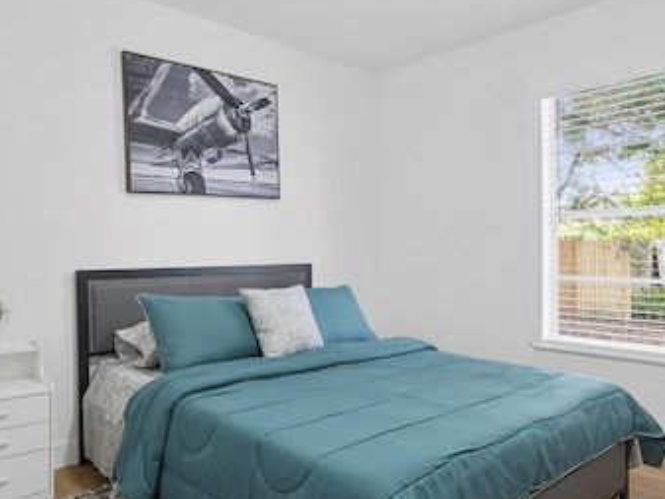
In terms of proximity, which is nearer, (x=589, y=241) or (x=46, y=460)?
(x=46, y=460)

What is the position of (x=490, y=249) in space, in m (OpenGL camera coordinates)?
(1.11, 0.00, -4.03)

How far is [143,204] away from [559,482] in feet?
8.67

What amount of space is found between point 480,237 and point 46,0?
2996mm

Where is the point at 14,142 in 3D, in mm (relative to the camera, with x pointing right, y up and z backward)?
(-1600, 543, -3016)

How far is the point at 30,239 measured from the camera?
121 inches

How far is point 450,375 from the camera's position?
2.66 meters

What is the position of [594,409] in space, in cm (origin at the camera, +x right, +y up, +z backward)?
(104, -63, -228)

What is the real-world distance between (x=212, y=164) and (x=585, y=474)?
2.73 m

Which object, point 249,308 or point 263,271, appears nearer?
point 249,308

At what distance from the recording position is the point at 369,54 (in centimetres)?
442

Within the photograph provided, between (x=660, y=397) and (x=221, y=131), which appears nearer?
(x=660, y=397)

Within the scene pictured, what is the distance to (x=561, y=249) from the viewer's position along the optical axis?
12.2ft

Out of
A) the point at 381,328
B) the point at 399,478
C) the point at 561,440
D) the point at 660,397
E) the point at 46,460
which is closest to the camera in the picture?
the point at 399,478

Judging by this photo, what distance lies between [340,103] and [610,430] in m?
3.16

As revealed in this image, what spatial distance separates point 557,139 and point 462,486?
2.72m

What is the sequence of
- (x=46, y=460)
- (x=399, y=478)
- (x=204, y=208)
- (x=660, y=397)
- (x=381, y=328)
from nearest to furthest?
(x=399, y=478)
(x=46, y=460)
(x=660, y=397)
(x=204, y=208)
(x=381, y=328)

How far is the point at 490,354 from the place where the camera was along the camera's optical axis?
159 inches

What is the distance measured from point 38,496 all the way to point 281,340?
1.28m

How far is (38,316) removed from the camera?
10.1 ft

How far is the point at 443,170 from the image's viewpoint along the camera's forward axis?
4.34 meters

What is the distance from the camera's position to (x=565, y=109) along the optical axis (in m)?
3.66

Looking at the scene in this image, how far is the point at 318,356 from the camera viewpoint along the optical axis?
300 centimetres
